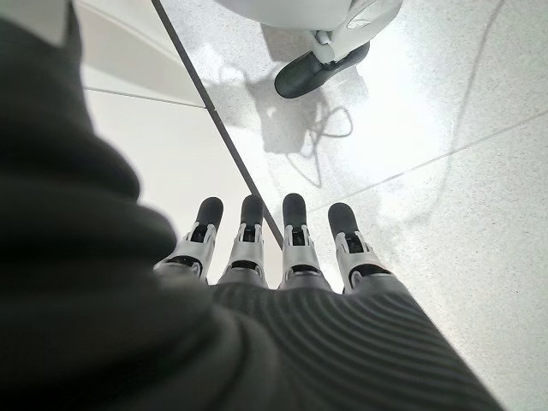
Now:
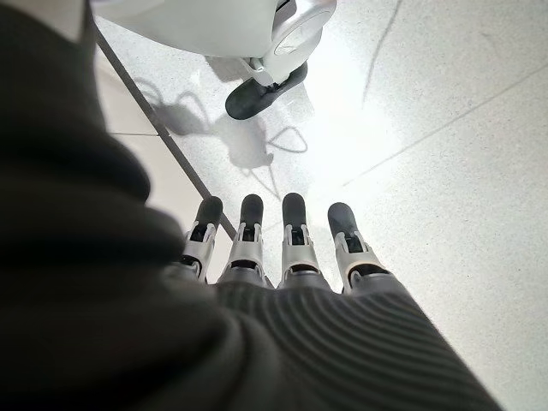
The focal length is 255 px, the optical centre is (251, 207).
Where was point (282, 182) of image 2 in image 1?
[325, 168]
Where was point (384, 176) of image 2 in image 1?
[440, 173]
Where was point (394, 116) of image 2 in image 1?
[462, 106]
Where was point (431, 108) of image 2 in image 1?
[507, 101]
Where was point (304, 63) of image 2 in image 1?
[367, 42]
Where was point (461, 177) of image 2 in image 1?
[528, 183]
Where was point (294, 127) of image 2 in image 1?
[345, 110]
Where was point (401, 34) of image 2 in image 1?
[481, 15]
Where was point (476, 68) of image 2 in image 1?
out of view
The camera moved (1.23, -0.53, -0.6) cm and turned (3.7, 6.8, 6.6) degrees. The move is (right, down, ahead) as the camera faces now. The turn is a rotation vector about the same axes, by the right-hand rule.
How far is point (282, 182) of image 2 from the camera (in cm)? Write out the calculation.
Match in image 1: (325, 168)
Lens distortion: small
With the camera's turn undone = (325, 168) rotated by (-3.7, -6.8, -6.6) degrees = (289, 179)
Shift in x = 289 - 282 = 7 px, too small to triangulate
Depth by eye ≈ 57.1 cm
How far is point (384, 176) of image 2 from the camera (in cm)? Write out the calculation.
Match in image 1: (440, 173)
Lens distortion: small
With the camera's turn undone = (440, 173) rotated by (-3.7, -6.8, -6.6) degrees = (392, 173)
Shift in x = 392 - 384 = 8 px, too small to triangulate
Depth by eye ≈ 53.2 cm
